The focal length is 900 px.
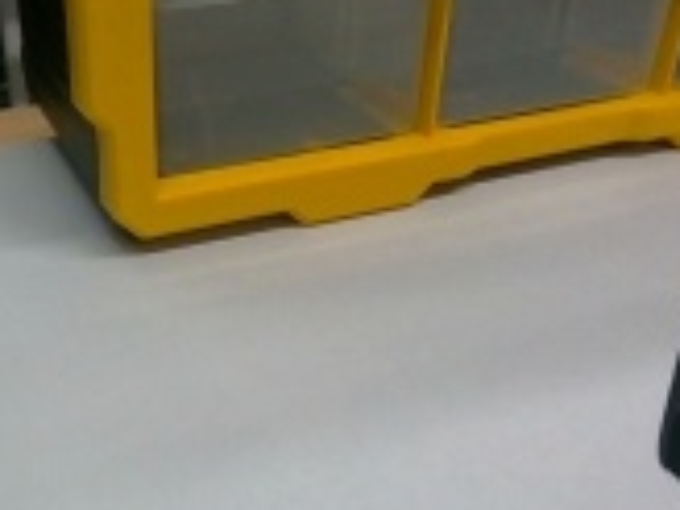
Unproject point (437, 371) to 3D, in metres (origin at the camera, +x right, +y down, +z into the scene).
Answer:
(0.028, 0.036, 0.289)

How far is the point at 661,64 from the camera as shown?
0.430 metres

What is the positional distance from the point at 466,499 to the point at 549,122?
210mm

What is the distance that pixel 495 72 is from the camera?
38.9 cm

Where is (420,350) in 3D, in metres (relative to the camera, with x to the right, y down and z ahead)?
(0.024, 0.030, 0.296)

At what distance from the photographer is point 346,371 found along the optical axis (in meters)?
0.284

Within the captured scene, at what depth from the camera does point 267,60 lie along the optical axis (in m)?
0.330

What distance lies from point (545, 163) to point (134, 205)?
0.196 metres

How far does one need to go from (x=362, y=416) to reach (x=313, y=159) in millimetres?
123

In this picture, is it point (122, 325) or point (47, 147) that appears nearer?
point (122, 325)

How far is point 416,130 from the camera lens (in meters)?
0.381

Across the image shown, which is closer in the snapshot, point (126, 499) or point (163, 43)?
point (126, 499)

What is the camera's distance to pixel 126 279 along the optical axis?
0.318 m

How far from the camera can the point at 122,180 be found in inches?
12.24

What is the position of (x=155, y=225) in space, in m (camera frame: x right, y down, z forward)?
(-0.068, -0.011, 0.326)

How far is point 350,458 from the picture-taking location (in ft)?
0.822

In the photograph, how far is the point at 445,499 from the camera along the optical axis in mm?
242

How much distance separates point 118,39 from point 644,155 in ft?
0.843

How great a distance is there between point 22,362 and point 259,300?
8.5 centimetres

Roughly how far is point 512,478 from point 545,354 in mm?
61

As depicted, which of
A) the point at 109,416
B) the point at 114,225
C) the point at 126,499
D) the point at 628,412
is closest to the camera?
the point at 126,499

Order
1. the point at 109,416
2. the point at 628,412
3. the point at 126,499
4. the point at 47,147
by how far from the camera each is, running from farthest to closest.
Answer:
the point at 47,147 → the point at 628,412 → the point at 109,416 → the point at 126,499

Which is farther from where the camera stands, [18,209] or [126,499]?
[18,209]
